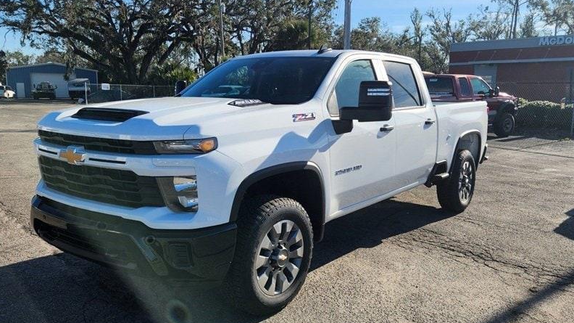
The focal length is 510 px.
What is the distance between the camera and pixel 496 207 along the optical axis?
687 centimetres

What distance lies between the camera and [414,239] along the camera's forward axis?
5477mm

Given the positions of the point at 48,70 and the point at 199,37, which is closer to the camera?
the point at 199,37

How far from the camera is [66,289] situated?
4092 millimetres

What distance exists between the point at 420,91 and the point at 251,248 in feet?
10.5

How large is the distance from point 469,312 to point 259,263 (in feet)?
5.31

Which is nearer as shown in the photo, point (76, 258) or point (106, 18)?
point (76, 258)

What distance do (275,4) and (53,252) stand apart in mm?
44568

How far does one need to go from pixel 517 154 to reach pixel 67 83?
172 ft

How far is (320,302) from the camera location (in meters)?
3.93

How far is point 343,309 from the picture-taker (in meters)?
3.80

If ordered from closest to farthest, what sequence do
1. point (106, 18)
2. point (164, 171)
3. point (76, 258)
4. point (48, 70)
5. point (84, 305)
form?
1. point (164, 171)
2. point (84, 305)
3. point (76, 258)
4. point (106, 18)
5. point (48, 70)

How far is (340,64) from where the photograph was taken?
14.8 feet

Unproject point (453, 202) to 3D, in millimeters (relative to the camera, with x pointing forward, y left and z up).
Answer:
(6355, -2081, -508)

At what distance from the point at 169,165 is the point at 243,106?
3.06 feet

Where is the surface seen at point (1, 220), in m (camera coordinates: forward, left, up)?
(5.96, 3.30, -0.68)

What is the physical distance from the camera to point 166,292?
4.08m

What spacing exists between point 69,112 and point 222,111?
126cm

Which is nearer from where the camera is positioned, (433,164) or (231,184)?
(231,184)

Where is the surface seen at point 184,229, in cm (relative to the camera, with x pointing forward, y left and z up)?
(310, 62, -41)

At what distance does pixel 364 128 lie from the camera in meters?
4.48

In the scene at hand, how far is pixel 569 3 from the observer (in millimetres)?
72728

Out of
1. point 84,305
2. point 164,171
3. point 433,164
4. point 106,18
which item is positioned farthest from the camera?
point 106,18
